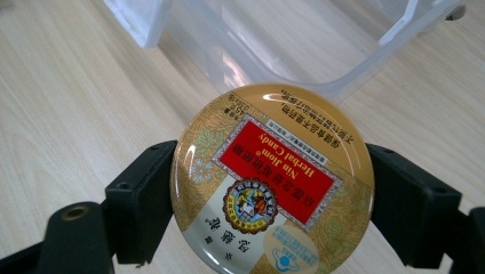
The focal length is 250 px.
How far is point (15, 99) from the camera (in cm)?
23.2
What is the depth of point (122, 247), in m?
0.065
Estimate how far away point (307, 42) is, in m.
0.267
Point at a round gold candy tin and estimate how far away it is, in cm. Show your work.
Pixel: (271, 186)
Edges: (172, 178), (373, 178)
Size in pixels = 373 - 172 = 201 px
True size: about 5.9 cm
Depth = focal length * true size / size in pixels = 250 * 5.9 / 201 = 7.3 cm
